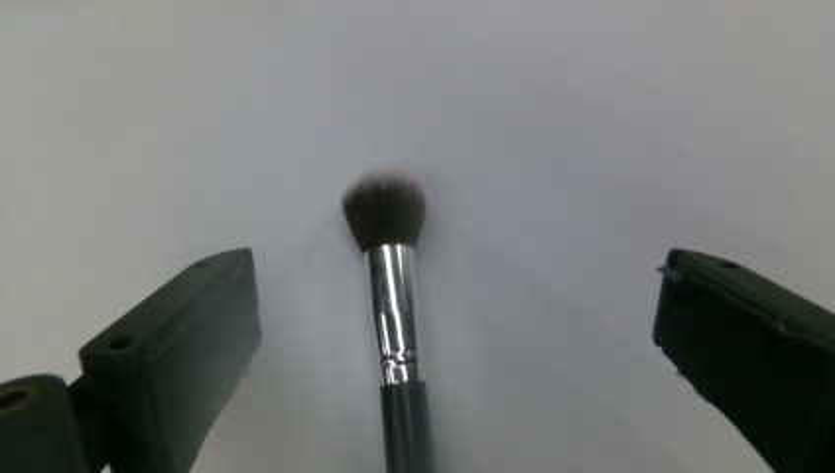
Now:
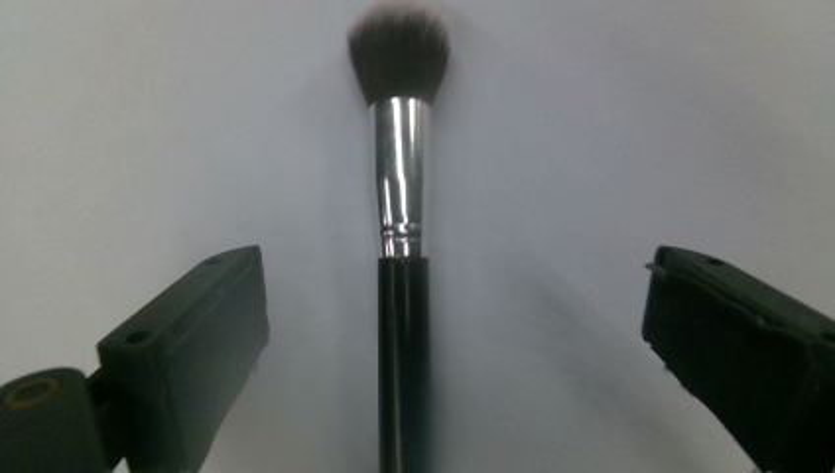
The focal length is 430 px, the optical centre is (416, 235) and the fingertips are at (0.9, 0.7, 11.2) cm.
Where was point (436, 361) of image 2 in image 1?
out of view
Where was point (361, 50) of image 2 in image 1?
[354, 209]
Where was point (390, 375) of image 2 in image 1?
out of view
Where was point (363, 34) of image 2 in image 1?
[355, 197]
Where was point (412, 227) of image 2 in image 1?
[408, 354]
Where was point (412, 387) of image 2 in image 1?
out of view
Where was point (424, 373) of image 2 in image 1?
out of view
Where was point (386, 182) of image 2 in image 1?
[383, 317]
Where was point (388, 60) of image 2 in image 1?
[377, 215]
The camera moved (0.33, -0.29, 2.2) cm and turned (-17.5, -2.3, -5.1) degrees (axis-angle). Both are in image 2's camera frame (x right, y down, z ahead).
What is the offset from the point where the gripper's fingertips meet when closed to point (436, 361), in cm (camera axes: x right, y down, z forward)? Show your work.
Same point in image 1: out of view, so can't triangulate
Depth by eye ≈ 14.5 cm
Right of the camera = (x − centre x) × depth / focal length = (436 − 416) × 14.5 / 430 = 0.7 cm
Down from the camera = (y − centre y) × depth / focal length = (361 − 235) × 14.5 / 430 = 4.2 cm
From the fingertips = (right, down, depth) − fingertips = (0.7, 4.2, 14.5) − (0.9, 0.7, 11.2) = (-0.2, 3.5, 3.3) cm
Between the fingers? no
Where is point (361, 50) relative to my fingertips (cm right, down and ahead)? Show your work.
Same point in image 1: (354, 209)
Lens distortion: small
Without the rotation = (354, 209) rotated by (17.5, 2.3, 5.1) degrees = (377, 66)
Disparity in x = 377 − 361 = 16 px
Pixels from centre = 377 − 416 = -39 px
Depth = (focal length × move right − pixels from centre × move ahead) / disparity = (430 × 0.33 − (-39) × 2.2) / 16 = (141.9 − (-85.8)) / 16 = 227.7 / 16 = 14.2 cm
Right of the camera = (x − centre x) × depth / focal length = (361 − 416) × 14.2 / 430 = -1.8 cm
Down from the camera = (y − centre y) × depth / focal length = (50 − 235) × 14.2 / 430 = -6.1 cm
From the fingertips = (right, down, depth) − fingertips = (-1.8, -6.1, 14.2) − (0.9, 0.7, 11.2) = (-2.7, -6.8, 3.0) cm
Between the fingers? no
